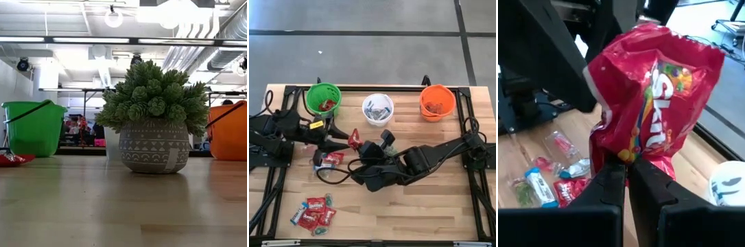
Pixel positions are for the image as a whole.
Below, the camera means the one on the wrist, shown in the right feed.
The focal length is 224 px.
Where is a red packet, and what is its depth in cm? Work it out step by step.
Pixel: (622, 156)
Opposite edges: (617, 156), (669, 29)
Apparent size = √((669 - 617)² + (156 - 29)²) = 137 px
True size ≈ 5.8 cm
Depth = focal length × true size / apparent size = 224 × 5.8 / 137 = 9.5 cm
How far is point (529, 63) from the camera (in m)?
0.11
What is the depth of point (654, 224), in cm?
6.5
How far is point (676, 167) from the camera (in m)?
0.52
